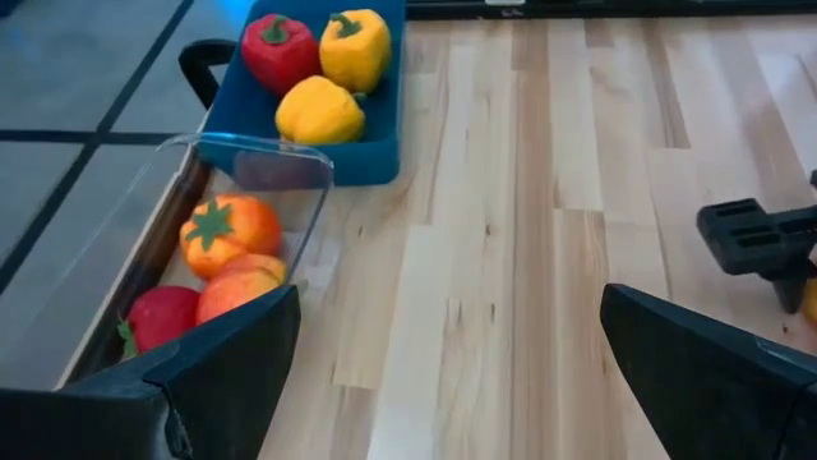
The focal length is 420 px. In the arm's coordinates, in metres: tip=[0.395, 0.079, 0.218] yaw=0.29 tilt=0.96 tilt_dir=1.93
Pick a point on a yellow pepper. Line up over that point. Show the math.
Yellow pepper: pixel (355, 40)
Going straight down, the gripper lands at: (460, 439)
Gap right in the image: about -0.082 m
Gap up in the image: about 0.354 m
Image right, in the arm's axes = (cos(yaw), sin(yaw)) = (cos(0.29), sin(0.29)) = (0.958, 0.286)
Image up, in the arm's axes = (-sin(yaw), cos(yaw)) = (-0.286, 0.958)
Move = gap right * image right + gap up * image up = -0.082 * (0.958, 0.286) + 0.354 * (-0.286, 0.958) = (-0.180, 0.316) m
Goal = tip + move = (0.395, 0.079) + (-0.180, 0.316) = (0.215, 0.395) m
Distance to move = sqrt((-0.180)^2 + 0.316^2) = 0.364 m
Lined up already (within 0.02 m)? 0.364 >= 0.02, so no
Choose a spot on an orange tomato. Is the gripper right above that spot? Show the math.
Orange tomato: pixel (231, 229)
Going straight down, the gripper lands at: (460, 439)
Gap right in the image: about -0.170 m
Gap up in the image: about 0.141 m
Image right, in the arm's axes = (cos(yaw), sin(yaw)) = (cos(0.29), sin(0.29)) = (0.958, 0.286)
Image up, in the arm's axes = (-sin(yaw), cos(yaw)) = (-0.286, 0.958)
Move = gap right * image right + gap up * image up = -0.170 * (0.958, 0.286) + 0.141 * (-0.286, 0.958) = (-0.203, 0.086) m
Goal = tip + move = (0.395, 0.079) + (-0.203, 0.086) = (0.192, 0.165) m
Distance to move = sqrt((-0.203)^2 + 0.086^2) = 0.220 m
Lined up (within 0.02 m)? 0.220 >= 0.02, so no
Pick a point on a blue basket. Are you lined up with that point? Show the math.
Blue basket: pixel (243, 113)
Going straight down, the gripper lands at: (460, 439)
Gap right in the image: about -0.215 m
Gap up in the image: about 0.318 m
Image right, in the arm's axes = (cos(yaw), sin(yaw)) = (cos(0.29), sin(0.29)) = (0.958, 0.286)
Image up, in the arm's axes = (-sin(yaw), cos(yaw)) = (-0.286, 0.958)
Move = gap right * image right + gap up * image up = -0.215 * (0.958, 0.286) + 0.318 * (-0.286, 0.958) = (-0.297, 0.243) m
Goal = tip + move = (0.395, 0.079) + (-0.297, 0.243) = (0.098, 0.322) m
Distance to move = sqrt((-0.297)^2 + 0.243^2) = 0.384 m
Lined up (within 0.02 m)? 0.384 >= 0.02, so no
